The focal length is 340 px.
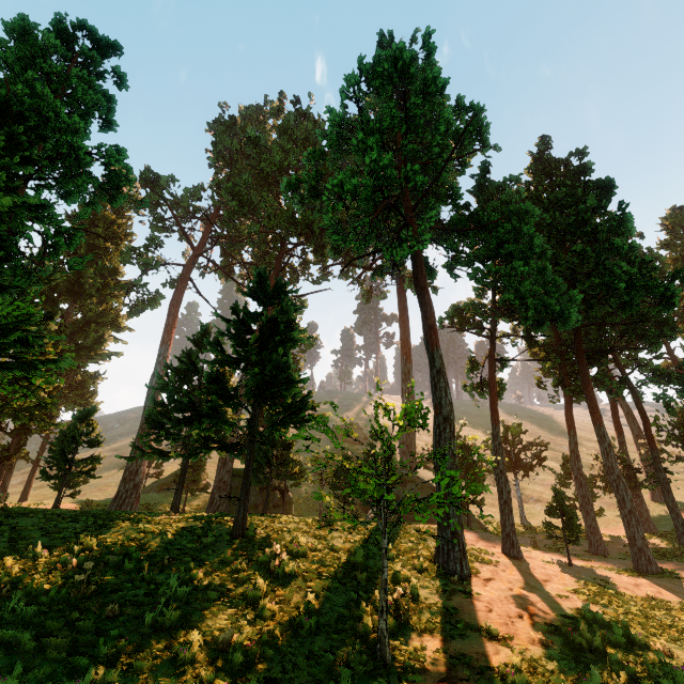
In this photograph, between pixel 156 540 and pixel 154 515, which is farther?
pixel 154 515

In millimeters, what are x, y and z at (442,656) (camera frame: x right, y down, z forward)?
(2150, 6701, 7281)

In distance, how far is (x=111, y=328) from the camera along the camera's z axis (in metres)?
39.2

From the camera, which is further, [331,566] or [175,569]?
[331,566]

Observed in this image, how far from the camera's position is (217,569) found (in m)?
9.93

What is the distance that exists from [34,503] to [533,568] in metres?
35.9

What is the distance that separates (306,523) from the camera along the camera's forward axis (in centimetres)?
1529

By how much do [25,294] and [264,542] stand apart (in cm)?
2528

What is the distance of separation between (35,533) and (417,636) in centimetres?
1251

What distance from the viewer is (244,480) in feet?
42.7

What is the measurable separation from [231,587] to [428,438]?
51645 millimetres

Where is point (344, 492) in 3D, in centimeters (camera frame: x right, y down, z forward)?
(8, 440, 1002)

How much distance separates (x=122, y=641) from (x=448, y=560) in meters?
10.2

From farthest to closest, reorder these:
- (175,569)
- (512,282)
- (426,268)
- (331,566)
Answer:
1. (426,268)
2. (512,282)
3. (331,566)
4. (175,569)

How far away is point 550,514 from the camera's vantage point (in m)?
17.7

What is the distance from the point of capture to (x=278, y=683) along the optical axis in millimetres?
5918

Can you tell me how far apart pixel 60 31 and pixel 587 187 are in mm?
33434

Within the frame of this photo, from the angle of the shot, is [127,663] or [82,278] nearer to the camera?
[127,663]

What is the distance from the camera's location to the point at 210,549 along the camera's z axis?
37.1ft

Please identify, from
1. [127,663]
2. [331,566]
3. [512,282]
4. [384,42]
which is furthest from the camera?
[384,42]

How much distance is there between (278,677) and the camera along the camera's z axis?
237 inches

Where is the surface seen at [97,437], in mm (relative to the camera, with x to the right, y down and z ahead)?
(-15888, 6223, 22250)

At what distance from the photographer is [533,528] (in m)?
30.3
